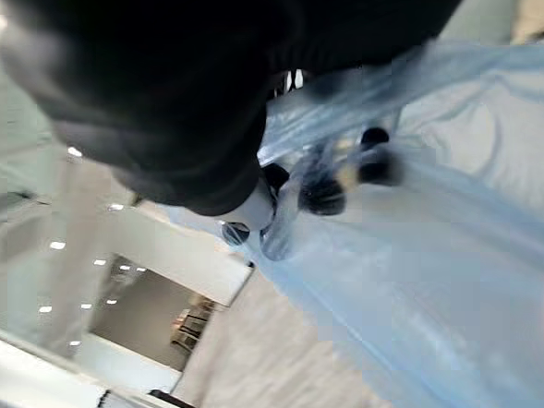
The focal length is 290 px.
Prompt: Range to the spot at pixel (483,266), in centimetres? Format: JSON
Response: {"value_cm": 16.2}

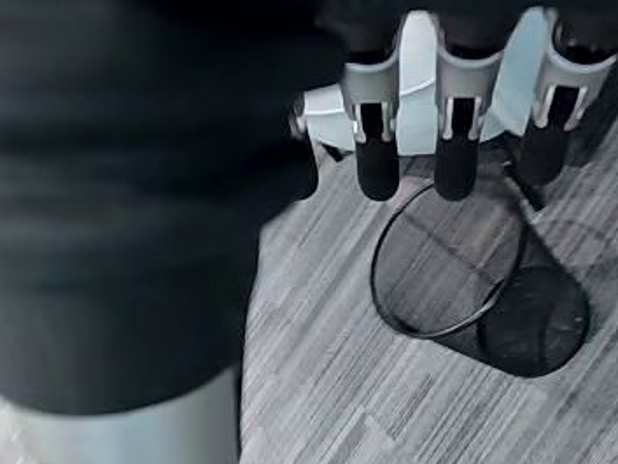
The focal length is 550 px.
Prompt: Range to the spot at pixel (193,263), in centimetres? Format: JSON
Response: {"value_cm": 5.3}

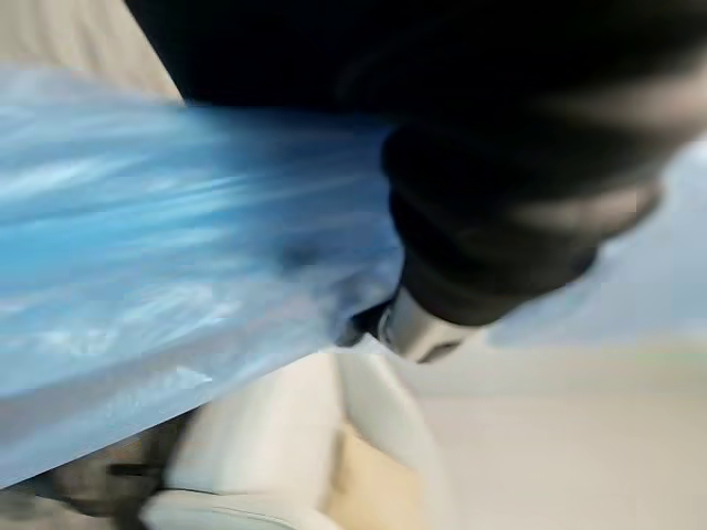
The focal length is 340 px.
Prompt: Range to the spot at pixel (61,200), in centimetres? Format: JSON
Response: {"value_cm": 8.1}

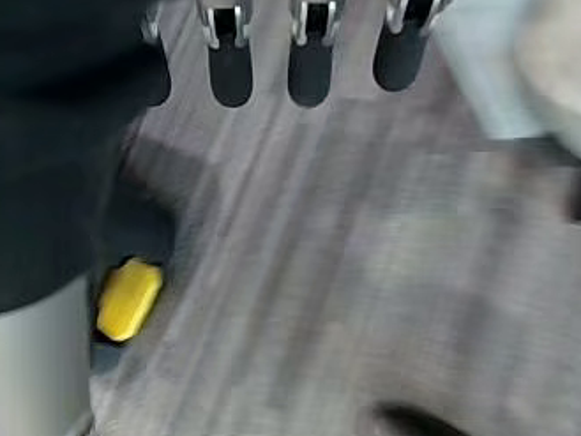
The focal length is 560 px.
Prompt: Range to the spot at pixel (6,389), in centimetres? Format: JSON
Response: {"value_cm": 6.0}

